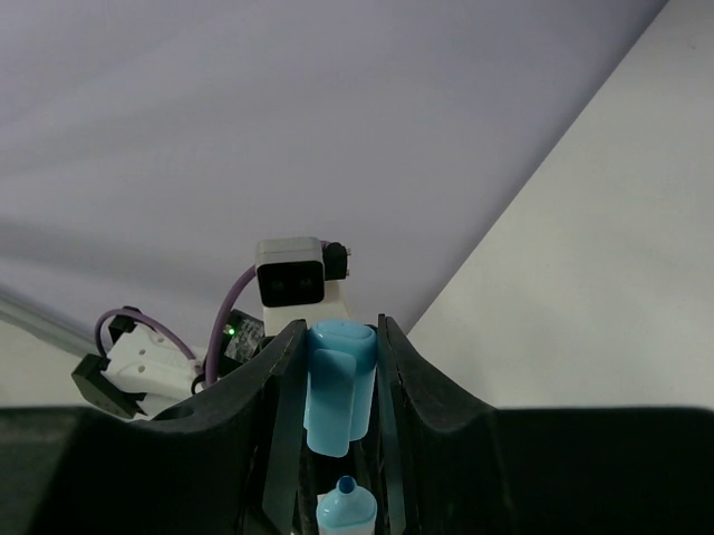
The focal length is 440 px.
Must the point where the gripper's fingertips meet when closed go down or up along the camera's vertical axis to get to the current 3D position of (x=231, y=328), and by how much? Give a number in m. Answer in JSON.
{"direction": "down", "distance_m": 0.026}

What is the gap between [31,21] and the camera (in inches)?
22.40

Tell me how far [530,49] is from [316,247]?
20.55 inches

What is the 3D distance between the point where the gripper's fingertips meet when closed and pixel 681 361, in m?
0.299

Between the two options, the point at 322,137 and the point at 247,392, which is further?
the point at 322,137

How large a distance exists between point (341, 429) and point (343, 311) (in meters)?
0.170

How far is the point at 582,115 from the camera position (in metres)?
0.645

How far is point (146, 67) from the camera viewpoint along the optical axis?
602 mm

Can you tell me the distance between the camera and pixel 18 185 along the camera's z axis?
0.654 m

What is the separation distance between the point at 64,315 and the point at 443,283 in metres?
0.651

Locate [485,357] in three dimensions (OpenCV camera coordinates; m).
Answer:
(0.155, 0.106, 0.539)

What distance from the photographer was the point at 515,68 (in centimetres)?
63.1

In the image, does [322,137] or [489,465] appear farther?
[322,137]

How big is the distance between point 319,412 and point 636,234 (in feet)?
1.350

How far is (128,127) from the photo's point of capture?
24.80 inches

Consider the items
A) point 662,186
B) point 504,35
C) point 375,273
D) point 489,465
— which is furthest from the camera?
point 375,273

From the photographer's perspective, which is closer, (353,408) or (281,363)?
(281,363)

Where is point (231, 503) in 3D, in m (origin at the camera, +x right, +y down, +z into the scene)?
(-0.018, 0.033, 0.063)

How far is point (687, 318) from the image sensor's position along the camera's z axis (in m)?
0.333

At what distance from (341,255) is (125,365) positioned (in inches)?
11.81

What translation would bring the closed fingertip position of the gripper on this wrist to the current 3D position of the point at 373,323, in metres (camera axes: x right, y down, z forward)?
(0.030, 0.075, 0.636)

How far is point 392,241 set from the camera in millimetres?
728

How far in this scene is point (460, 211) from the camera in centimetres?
71.0

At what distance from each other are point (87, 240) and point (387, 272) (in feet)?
1.592

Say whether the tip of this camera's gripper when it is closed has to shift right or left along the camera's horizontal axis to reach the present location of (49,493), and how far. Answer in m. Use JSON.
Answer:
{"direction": "left", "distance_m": 0.016}

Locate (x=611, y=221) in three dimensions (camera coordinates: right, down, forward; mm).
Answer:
(270, -53, 468)

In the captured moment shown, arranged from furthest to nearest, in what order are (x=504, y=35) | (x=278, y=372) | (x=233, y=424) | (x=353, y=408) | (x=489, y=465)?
(x=504, y=35), (x=353, y=408), (x=278, y=372), (x=233, y=424), (x=489, y=465)
